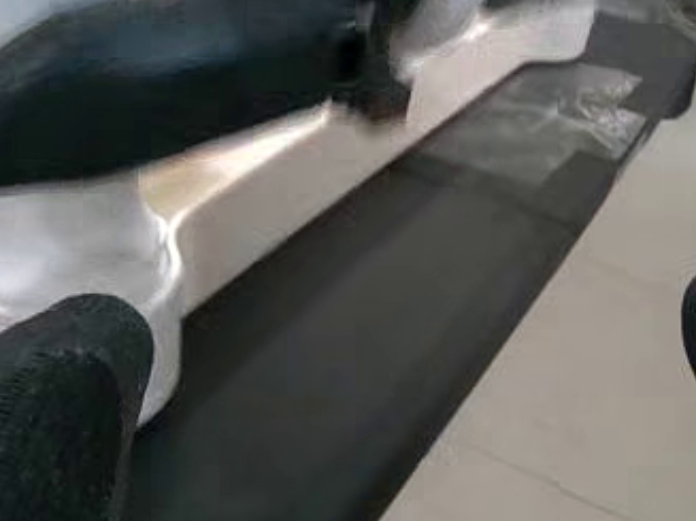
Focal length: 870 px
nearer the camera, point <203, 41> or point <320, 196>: point <203, 41>
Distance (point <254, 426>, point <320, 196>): 10.3 cm
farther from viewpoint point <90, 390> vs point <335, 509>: point <335, 509>
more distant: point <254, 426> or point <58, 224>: point <254, 426>
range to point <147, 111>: 12.6 cm
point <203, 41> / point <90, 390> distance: 6.5 cm
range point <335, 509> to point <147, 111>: 13.0 cm
